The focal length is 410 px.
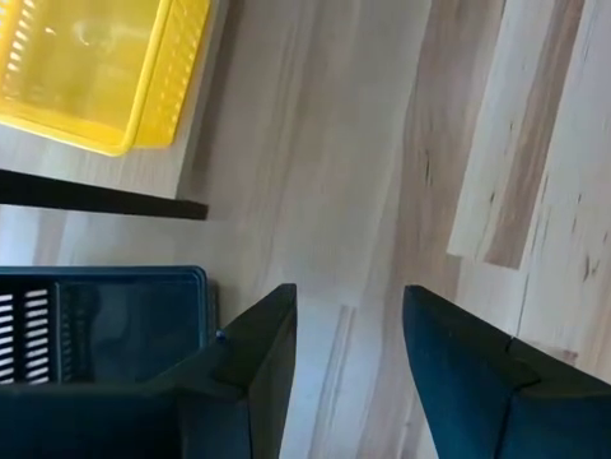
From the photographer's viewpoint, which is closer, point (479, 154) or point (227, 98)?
point (479, 154)

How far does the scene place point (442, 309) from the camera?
0.286 feet

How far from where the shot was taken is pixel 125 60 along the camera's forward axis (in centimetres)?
25.7

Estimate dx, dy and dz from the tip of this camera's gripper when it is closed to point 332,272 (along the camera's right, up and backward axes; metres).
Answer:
(0.004, -0.008, -0.161)

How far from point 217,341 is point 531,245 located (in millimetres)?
232

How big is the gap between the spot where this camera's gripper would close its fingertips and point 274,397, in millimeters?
41

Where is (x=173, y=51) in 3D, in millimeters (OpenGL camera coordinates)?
(-66, 89, -209)

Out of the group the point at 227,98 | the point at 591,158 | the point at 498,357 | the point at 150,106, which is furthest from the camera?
the point at 227,98

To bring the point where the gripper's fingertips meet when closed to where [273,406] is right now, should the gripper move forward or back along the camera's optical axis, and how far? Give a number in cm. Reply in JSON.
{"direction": "back", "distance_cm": 3.6}

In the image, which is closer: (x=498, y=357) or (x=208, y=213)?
(x=498, y=357)

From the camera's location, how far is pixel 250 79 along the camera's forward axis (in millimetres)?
281

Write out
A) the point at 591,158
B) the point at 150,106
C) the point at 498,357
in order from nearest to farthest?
the point at 498,357 < the point at 150,106 < the point at 591,158

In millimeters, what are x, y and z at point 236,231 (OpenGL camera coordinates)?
(-47, -1, -283)

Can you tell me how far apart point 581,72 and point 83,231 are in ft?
1.14

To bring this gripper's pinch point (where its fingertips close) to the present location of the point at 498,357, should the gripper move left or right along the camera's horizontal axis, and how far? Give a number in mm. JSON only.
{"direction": "right", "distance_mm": 18}

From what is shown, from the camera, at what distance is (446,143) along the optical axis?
0.26m

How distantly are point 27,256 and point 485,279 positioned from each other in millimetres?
328

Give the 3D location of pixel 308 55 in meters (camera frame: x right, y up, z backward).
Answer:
(0.002, 0.115, -0.274)

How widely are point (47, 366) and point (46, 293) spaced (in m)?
0.05

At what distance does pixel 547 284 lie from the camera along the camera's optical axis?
9.63 inches

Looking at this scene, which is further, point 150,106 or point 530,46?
point 530,46

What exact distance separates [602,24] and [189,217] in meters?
0.28

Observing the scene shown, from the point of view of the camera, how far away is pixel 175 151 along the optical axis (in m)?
0.24

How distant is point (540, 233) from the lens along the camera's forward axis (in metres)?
0.25

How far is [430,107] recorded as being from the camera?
25.9 centimetres

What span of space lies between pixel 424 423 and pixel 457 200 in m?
0.14

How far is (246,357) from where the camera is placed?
66mm
